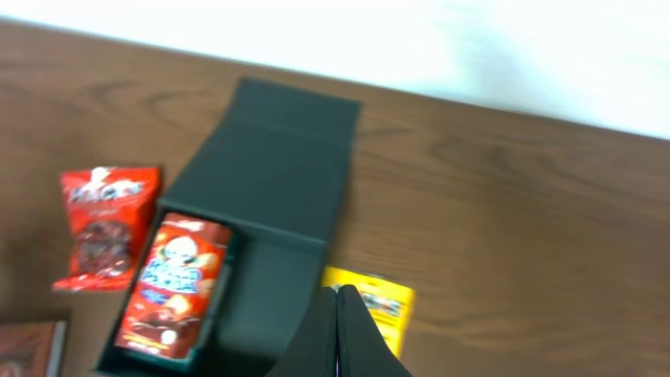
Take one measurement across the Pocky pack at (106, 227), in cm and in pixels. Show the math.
Actual size ~ 16.3 cm
Endpoints: (101, 290), (111, 167)
Apparent size = sqrt((111 - 101)**2 + (290 - 167)**2) = 123 px
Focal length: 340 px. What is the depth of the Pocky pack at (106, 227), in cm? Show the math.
Distance = focal length * actual size / apparent size = 340 * 16.3 / 123 = 45.1 cm
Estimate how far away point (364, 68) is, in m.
0.527
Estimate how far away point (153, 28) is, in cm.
53.9
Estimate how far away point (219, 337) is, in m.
0.417
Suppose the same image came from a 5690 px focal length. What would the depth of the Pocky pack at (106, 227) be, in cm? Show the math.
Distance = focal length * actual size / apparent size = 5690 * 16.3 / 123 = 754.0 cm
